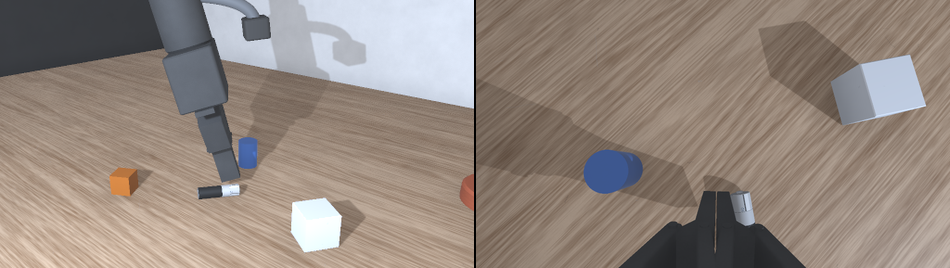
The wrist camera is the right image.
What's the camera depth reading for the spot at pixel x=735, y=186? roughly 18.1 cm
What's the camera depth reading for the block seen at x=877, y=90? roughly 15.7 cm
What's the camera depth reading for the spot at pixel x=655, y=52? roughly 19.0 cm
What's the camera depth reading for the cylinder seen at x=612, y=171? roughly 14.2 cm
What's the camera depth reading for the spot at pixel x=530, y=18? roughly 18.8 cm
